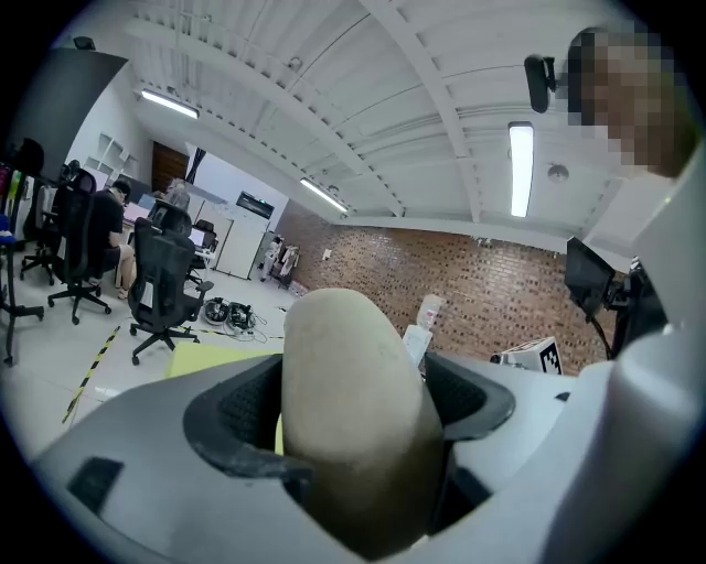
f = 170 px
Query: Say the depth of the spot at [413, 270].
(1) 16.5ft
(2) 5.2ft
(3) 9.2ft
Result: (3)
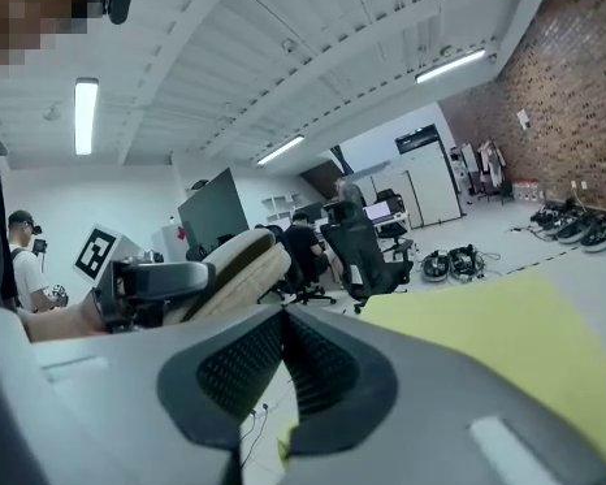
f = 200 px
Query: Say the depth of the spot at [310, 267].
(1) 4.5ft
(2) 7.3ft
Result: (2)
